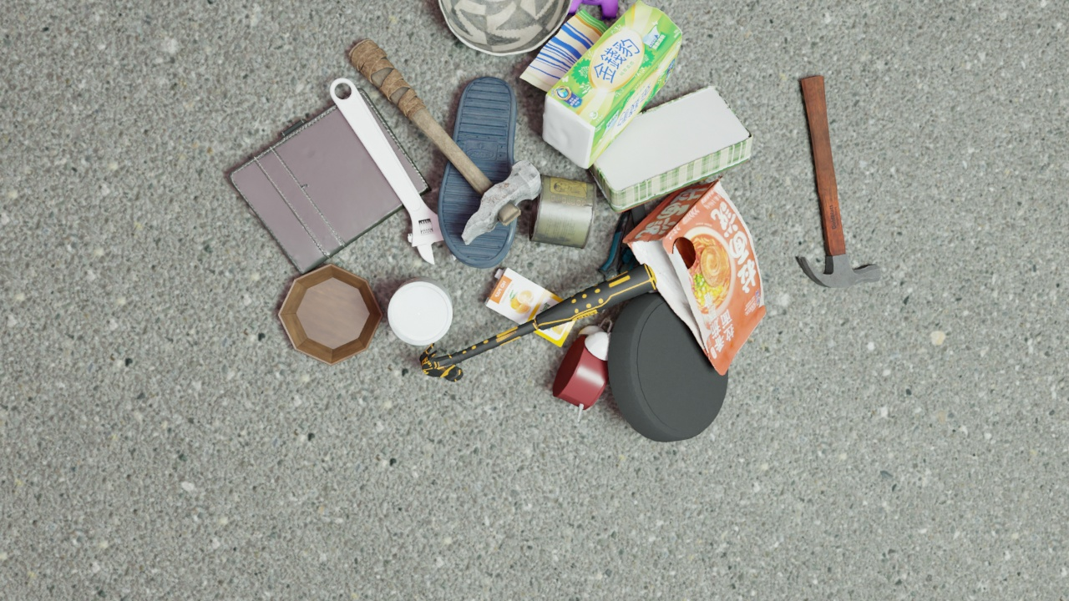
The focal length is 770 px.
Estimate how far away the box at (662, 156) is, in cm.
101.9
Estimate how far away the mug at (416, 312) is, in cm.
99.2
